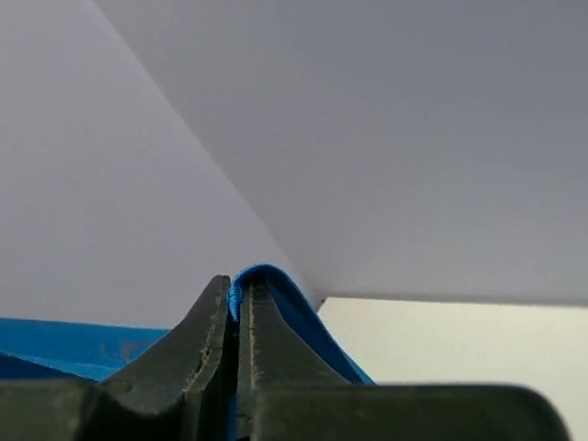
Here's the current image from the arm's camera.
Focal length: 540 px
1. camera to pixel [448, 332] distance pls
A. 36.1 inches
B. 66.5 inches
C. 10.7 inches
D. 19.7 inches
A.
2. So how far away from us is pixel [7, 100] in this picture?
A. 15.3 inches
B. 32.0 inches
B.
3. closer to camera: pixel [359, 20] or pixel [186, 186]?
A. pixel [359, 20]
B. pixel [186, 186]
A.
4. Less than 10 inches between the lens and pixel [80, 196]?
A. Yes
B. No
B.
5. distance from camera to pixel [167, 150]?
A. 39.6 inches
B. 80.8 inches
A.
